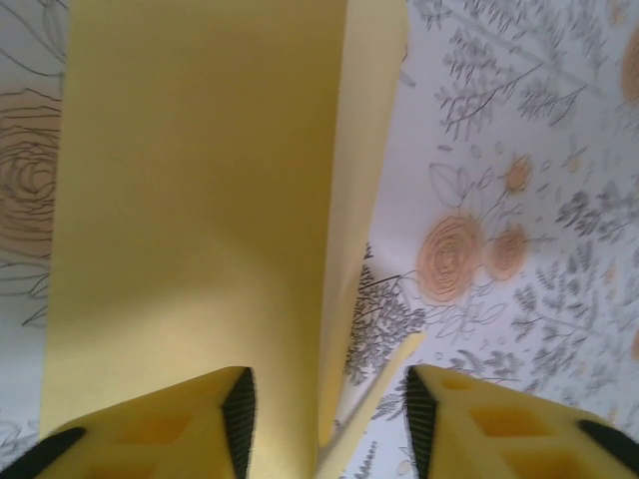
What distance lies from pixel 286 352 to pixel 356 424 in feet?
0.178

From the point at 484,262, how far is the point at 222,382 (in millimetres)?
144

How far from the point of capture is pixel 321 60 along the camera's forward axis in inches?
4.74

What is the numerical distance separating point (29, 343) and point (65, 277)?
19 mm

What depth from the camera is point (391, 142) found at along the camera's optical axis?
14.1 centimetres

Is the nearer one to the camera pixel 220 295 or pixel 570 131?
pixel 220 295

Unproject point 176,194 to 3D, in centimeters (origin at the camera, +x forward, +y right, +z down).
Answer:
(10.7, -4.1, -1.3)

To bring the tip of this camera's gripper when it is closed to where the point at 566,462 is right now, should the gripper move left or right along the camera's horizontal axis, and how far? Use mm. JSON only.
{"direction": "right", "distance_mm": 34}

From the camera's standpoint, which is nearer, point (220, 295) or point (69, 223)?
point (69, 223)

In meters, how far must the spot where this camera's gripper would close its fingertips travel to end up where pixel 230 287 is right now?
0.046

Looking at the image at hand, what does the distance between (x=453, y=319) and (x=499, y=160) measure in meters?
0.076

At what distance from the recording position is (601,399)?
29.7cm

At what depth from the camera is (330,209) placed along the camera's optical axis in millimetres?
134

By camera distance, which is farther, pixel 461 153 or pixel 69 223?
pixel 461 153

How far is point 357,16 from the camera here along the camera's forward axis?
0.124 meters

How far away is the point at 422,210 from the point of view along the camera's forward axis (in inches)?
6.15

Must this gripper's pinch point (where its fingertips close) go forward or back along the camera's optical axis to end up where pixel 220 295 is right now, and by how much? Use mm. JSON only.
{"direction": "forward", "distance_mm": 26}

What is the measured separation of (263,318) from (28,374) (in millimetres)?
64

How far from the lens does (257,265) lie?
12.4cm

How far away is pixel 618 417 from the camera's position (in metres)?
0.324

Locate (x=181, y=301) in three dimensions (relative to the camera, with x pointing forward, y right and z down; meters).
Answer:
(0.114, -0.042, 0.018)

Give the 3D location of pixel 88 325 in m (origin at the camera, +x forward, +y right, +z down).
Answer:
(0.103, -0.063, 0.023)

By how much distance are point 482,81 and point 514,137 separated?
0.110 ft

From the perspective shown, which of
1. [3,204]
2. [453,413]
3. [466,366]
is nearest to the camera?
[453,413]

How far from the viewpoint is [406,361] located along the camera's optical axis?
0.562 feet

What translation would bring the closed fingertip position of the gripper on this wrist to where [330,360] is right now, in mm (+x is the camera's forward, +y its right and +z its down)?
(55, 1, 12)

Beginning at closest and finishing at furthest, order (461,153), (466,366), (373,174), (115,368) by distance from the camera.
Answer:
(115,368) → (373,174) → (461,153) → (466,366)
